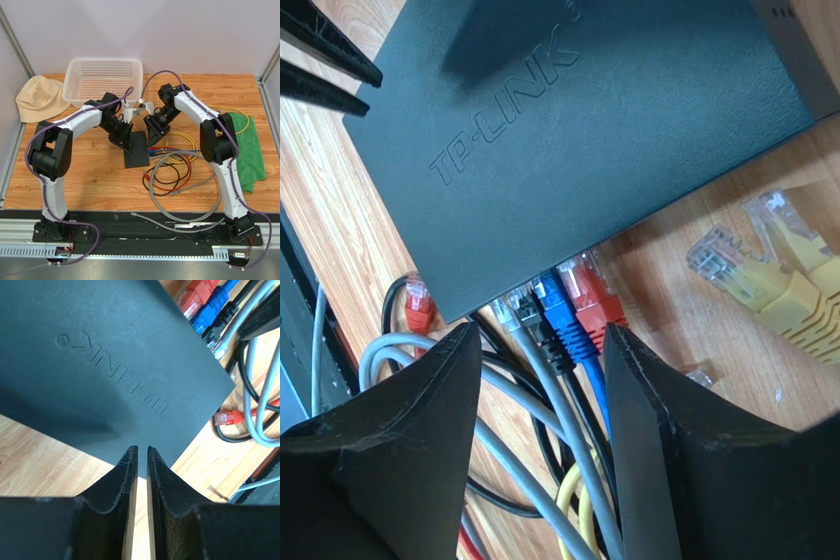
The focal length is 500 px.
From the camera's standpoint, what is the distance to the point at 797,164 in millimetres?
129

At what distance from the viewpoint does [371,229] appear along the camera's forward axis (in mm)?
279

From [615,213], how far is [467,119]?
0.06m

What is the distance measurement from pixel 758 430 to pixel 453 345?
0.07m

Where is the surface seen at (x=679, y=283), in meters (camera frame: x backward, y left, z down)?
(-0.164, -0.039, 0.001)

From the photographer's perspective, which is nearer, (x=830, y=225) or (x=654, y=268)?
(x=830, y=225)

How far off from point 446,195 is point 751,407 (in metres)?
0.13

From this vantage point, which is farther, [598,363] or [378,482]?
[598,363]

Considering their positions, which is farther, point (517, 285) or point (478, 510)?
point (478, 510)

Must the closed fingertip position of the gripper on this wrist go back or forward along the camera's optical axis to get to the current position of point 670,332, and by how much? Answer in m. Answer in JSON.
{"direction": "forward", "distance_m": 0.024}

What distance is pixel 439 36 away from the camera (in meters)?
0.16

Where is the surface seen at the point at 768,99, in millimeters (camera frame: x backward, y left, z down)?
(-104, -43, -37)

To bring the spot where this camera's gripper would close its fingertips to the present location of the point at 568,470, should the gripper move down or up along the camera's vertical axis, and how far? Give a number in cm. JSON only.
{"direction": "down", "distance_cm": 6.8}

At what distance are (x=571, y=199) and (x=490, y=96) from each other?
0.04 meters

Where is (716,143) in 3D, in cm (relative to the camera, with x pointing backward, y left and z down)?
(-11.4, -3.5, -3.1)

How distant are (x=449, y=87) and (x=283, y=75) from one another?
5.4 centimetres

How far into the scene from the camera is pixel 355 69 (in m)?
0.15

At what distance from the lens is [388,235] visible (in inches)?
10.64

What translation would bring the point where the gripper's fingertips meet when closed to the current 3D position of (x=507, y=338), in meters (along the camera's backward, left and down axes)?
(-0.083, 0.018, 0.010)

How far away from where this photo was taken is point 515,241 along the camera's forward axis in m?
0.17

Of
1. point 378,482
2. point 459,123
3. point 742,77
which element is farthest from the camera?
point 459,123

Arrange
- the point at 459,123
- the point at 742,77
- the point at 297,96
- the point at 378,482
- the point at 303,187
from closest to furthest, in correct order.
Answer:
the point at 378,482 < the point at 742,77 < the point at 297,96 < the point at 459,123 < the point at 303,187

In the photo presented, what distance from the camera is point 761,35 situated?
0.10 meters

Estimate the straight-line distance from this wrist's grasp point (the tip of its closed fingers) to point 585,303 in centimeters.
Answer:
2.4

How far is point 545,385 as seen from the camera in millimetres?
195

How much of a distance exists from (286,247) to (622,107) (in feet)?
1.12

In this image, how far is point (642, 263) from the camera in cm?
17.0
